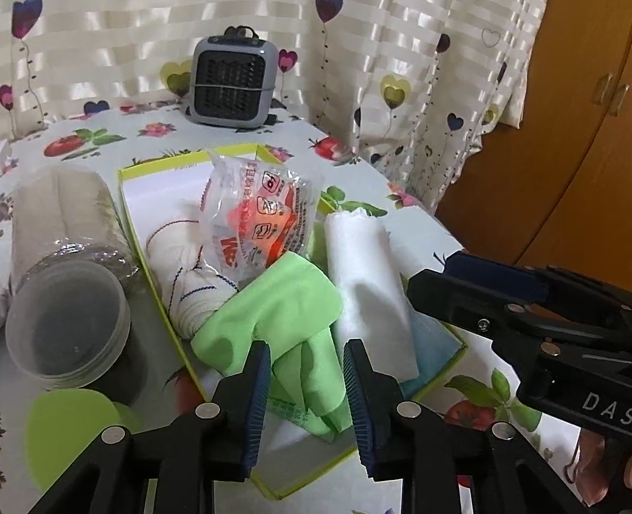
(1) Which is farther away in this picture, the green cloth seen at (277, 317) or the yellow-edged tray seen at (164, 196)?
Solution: The yellow-edged tray is the more distant one.
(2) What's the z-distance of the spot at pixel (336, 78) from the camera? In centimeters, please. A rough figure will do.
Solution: Close to 52 centimeters.
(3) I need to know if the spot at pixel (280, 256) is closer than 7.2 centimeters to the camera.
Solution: no
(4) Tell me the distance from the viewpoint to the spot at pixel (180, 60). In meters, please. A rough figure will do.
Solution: Its depth is about 0.42 meters.
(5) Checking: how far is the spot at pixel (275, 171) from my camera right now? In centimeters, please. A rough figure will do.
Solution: That's 18 centimeters.
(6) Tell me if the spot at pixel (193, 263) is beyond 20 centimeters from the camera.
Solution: no
